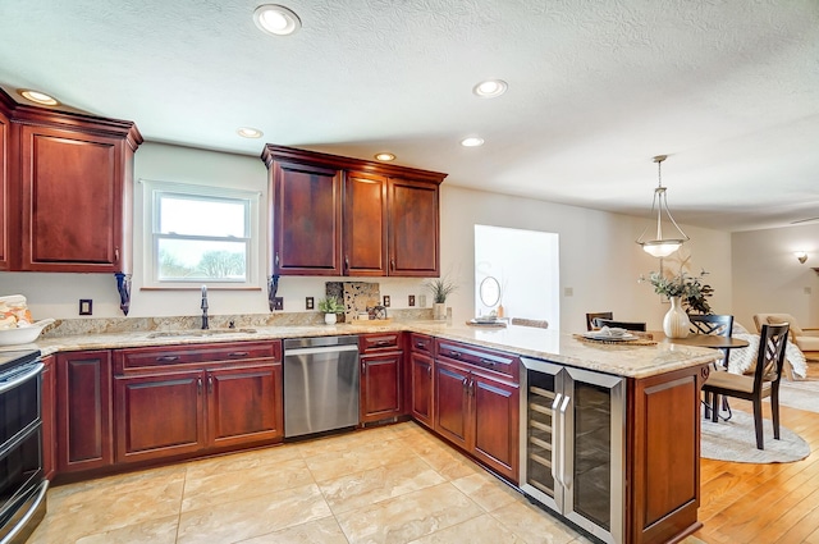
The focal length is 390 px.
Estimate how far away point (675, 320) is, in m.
3.488
